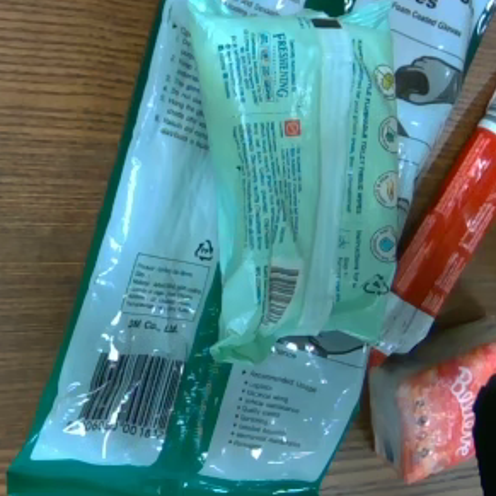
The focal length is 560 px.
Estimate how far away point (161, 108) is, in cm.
19.1
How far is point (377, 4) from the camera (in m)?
0.208
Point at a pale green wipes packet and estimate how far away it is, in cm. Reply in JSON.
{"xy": [297, 75], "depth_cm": 17.9}
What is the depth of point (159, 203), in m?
0.196
